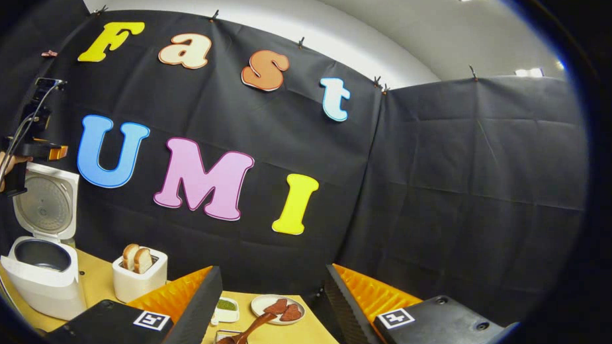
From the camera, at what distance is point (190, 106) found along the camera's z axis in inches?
28.87

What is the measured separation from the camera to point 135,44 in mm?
572

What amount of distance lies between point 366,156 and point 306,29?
106.8 centimetres

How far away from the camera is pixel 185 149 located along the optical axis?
2.373ft

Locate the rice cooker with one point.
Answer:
(43,260)

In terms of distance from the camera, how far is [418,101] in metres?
1.059

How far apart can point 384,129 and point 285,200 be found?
0.763m

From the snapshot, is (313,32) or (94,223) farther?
(313,32)

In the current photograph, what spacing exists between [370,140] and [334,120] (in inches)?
10.69

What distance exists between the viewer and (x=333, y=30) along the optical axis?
4.327 ft

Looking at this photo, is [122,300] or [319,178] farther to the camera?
[319,178]

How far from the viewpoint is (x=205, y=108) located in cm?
76.2

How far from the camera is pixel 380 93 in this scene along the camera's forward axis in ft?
4.222

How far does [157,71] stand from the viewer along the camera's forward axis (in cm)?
65.4

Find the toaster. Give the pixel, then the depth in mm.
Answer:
[139, 276], 364 mm

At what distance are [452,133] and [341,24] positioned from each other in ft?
4.570

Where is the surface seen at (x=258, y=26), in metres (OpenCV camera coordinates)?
(-0.239, -0.996, 0.970)

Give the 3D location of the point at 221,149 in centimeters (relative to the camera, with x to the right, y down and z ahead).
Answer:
(-33.3, -10.4, 79.1)

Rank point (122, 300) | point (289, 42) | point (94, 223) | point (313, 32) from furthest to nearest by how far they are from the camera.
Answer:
point (313, 32) → point (289, 42) → point (94, 223) → point (122, 300)
